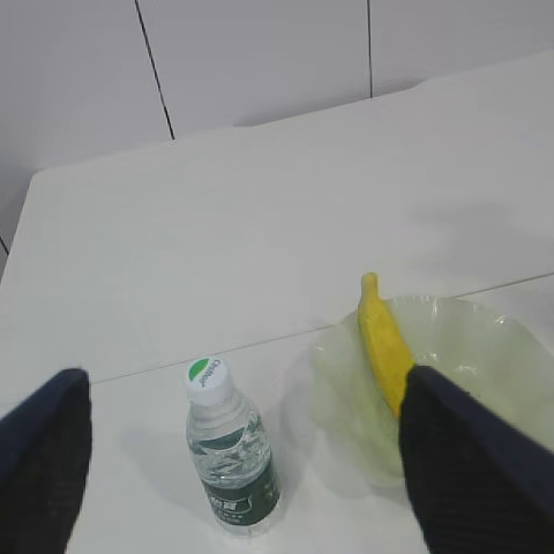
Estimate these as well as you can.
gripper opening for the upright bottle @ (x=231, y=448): 6 centimeters
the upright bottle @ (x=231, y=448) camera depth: 40 centimeters
